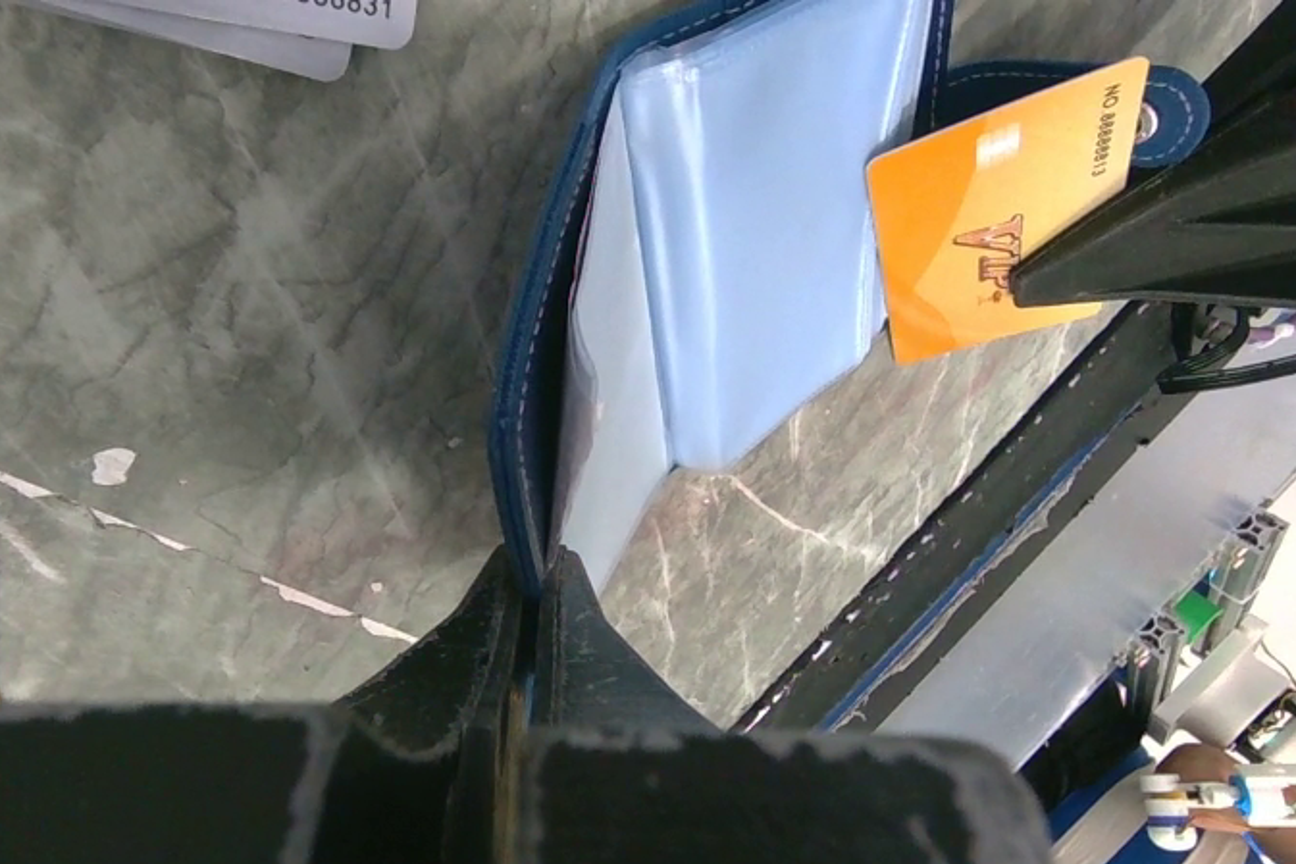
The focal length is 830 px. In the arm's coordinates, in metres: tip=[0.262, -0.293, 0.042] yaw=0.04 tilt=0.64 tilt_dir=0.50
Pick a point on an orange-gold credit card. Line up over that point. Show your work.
Orange-gold credit card: at (996, 181)
Going straight down, the gripper lands at: (460, 473)
Offset right in the picture ≈ 0.122 m
Offset up in the picture ≈ 0.047 m
Picture right, in the arm's axes = (cos(yaw), sin(yaw)) = (cos(0.04), sin(0.04)) = (0.999, 0.040)
Picture up, in the arm's axes = (-sin(yaw), cos(yaw)) = (-0.040, 0.999)
Move = offset right × picture right + offset up × picture up = 0.122 × (0.999, 0.040) + 0.047 × (-0.040, 0.999) = (0.120, 0.052) m
Goal = tip + move = (0.262, -0.293) + (0.120, 0.052) = (0.382, -0.241) m
Length of the move = √(0.120² + 0.052²) = 0.131 m
Lined up to begin with (within 0.02 m)? 0.131 ≥ 0.02, so no
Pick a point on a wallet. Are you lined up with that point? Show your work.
Wallet: at (701, 303)
Going straight down, the gripper lands at: (460, 473)
Offset right in the picture ≈ 0.049 m
Offset up in the picture ≈ 0.031 m
Picture right, in the arm's axes = (cos(yaw), sin(yaw)) = (cos(0.04), sin(0.04)) = (0.999, 0.040)
Picture up, in the arm's axes = (-sin(yaw), cos(yaw)) = (-0.040, 0.999)
Move = offset right × picture right + offset up × picture up = 0.049 × (0.999, 0.040) + 0.031 × (-0.040, 0.999) = (0.048, 0.033) m
Goal = tip + move = (0.262, -0.293) + (0.048, 0.033) = (0.310, -0.260) m
Length of the move = √(0.048² + 0.033²) = 0.058 m
Lined up (within 0.02 m)? 0.058 ≥ 0.02, so no
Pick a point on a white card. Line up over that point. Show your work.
White card: at (305, 56)
Going straight down, the gripper lands at: (460, 473)
Offset right in the picture ≈ -0.020 m
Offset up in the picture ≈ 0.081 m
Picture right, in the arm's axes = (cos(yaw), sin(yaw)) = (cos(0.04), sin(0.04)) = (0.999, 0.040)
Picture up, in the arm's axes = (-sin(yaw), cos(yaw)) = (-0.040, 0.999)
Move = offset right × picture right + offset up × picture up = -0.020 × (0.999, 0.040) + 0.081 × (-0.040, 0.999) = (-0.023, 0.080) m
Goal = tip + move = (0.262, -0.293) + (-0.023, 0.080) = (0.239, -0.213) m
Length of the move = √((-0.023)² + 0.080²) = 0.083 m
Lined up to begin with (within 0.02 m)? 0.083 ≥ 0.02, so no
